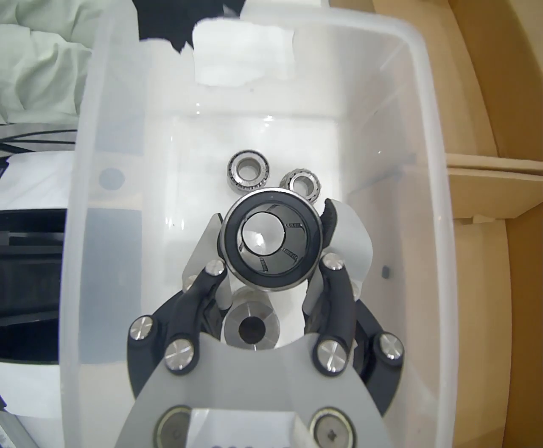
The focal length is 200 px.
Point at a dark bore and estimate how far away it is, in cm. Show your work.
Location: (252, 326)
Edge pixels: (242, 339), (262, 320)
Size in the image = √((262 − 242)² + (339 − 320)²) = 28 px
True size ≈ 1.8 cm
Distance = focal length × true size / size in the image = 200 × 1.8 / 28 = 12.9 cm
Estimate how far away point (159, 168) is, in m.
0.193
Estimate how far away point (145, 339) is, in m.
0.068
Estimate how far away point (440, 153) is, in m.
0.109
